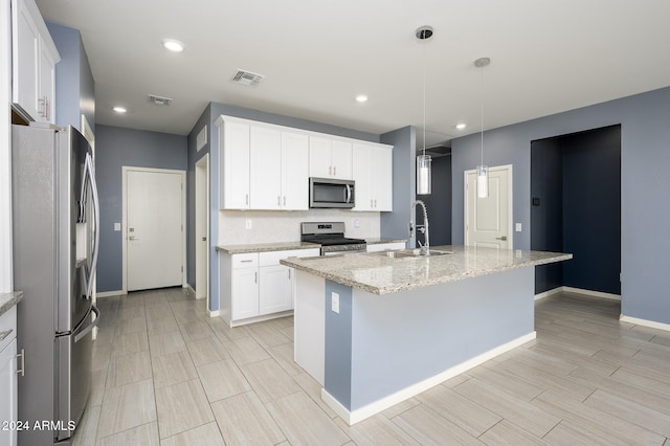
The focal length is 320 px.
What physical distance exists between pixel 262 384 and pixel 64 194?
175 cm

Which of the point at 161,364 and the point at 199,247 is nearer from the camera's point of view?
the point at 161,364

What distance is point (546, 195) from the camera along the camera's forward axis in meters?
5.05

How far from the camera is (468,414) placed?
202 cm

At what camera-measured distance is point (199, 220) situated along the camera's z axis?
4957 millimetres

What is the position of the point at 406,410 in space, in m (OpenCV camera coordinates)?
(0.46, 1.20, 2.04)

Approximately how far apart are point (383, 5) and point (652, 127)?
3580 mm

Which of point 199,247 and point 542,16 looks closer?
point 542,16

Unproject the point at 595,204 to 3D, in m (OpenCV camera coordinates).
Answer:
(4.12, -0.29, 5.05)

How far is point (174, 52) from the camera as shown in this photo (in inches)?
109

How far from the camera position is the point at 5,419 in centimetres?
134

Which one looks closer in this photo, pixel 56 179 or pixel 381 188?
pixel 56 179

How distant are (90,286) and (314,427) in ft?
5.38

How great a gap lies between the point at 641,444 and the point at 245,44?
12.2ft

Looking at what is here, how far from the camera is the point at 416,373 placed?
7.37 ft

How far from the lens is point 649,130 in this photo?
3.61m

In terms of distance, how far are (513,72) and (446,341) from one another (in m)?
2.64

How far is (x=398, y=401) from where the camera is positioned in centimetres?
212

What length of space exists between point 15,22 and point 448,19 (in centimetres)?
256

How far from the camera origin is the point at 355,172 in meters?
4.84

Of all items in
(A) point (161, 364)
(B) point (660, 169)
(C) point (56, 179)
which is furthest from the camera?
(B) point (660, 169)

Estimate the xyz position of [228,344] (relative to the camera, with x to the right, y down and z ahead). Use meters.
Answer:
(-1.04, 1.19, 3.11)

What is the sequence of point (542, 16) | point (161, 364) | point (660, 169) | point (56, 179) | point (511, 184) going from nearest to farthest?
1. point (56, 179)
2. point (542, 16)
3. point (161, 364)
4. point (660, 169)
5. point (511, 184)
